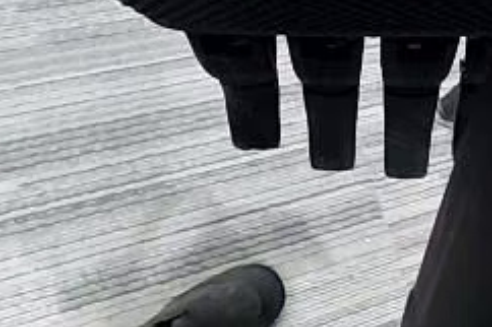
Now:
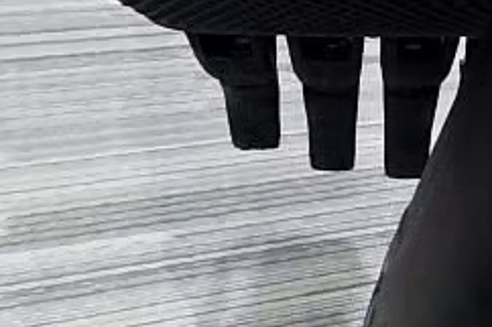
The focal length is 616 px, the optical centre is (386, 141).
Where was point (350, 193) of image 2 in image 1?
[217, 123]
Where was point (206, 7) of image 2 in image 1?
on the gripper
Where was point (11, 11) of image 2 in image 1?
out of view
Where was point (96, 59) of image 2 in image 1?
out of view
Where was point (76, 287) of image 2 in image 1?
out of view
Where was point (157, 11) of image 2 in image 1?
on the gripper
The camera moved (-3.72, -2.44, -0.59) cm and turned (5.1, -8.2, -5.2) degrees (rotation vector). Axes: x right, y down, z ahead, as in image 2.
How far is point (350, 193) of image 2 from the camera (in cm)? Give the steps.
Same point in image 1: (217, 123)
Lens distortion: small
Without the rotation = (217, 123) rotated by (-5.1, 8.2, 5.2) degrees = (308, 167)
Disparity in x = 308 - 350 = -42 px
Pixels from centre = 308 - 386 = -78 px
Depth = (focal length * move right - pixels from centre * move ahead) / disparity = (616 * (-3.72) - (-78) * (-0.59)) / (-42) = (-2291.52 - 46.02) / (-42) = -2337.54 / (-42) = 55.7 cm
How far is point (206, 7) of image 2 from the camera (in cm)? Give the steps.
Same point in image 1: it moves with the camera, so can't triangulate
Estimated depth: about 7.7 cm
